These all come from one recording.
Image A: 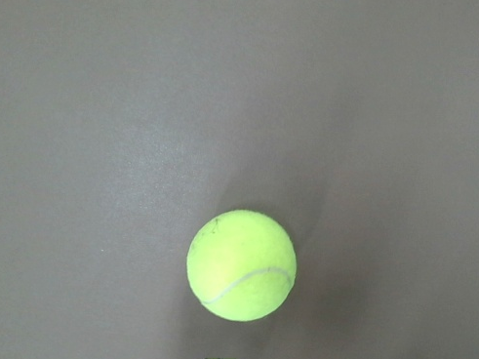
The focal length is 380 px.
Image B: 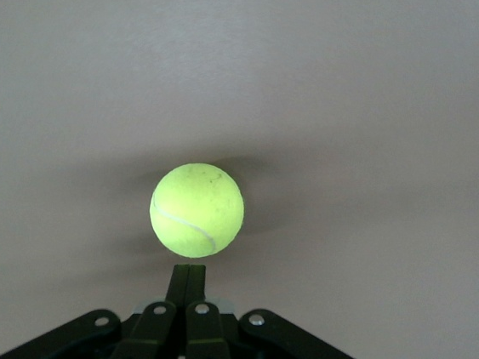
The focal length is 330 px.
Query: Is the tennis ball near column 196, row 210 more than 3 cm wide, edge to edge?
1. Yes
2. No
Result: 1
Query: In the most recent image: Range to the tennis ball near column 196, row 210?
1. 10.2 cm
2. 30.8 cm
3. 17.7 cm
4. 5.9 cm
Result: 3
